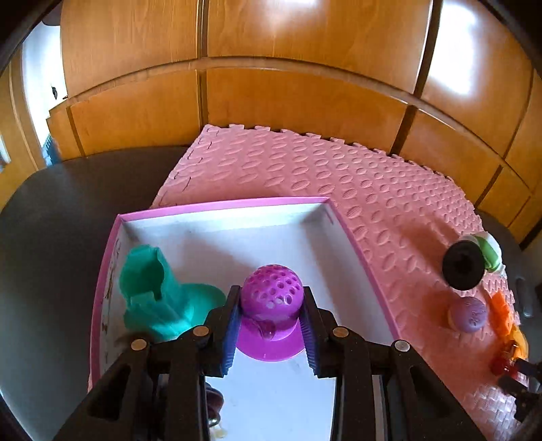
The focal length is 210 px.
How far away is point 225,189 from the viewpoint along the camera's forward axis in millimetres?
216

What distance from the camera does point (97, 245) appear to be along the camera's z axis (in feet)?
0.59

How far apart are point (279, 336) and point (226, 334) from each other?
0.04m

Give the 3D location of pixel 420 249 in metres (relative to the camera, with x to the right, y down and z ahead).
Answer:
(0.176, 0.014, 0.196)

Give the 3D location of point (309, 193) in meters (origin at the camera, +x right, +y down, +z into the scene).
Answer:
(0.045, -0.048, 0.227)

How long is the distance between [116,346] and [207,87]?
1.229 ft

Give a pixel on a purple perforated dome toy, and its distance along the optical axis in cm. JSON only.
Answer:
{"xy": [271, 288], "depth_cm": 9.8}

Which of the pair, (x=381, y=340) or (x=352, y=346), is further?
(x=381, y=340)

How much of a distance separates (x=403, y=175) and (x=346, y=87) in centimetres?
17.9

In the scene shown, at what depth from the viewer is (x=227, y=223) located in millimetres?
172

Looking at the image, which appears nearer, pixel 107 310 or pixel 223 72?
pixel 107 310

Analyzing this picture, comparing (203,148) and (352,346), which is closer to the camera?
(352,346)

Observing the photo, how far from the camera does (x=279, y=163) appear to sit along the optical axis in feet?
0.85

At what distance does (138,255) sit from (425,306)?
234mm

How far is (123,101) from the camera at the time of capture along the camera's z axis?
0.28 m

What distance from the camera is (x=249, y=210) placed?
6.59 inches

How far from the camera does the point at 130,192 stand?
0.24m

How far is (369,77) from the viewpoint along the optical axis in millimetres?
240
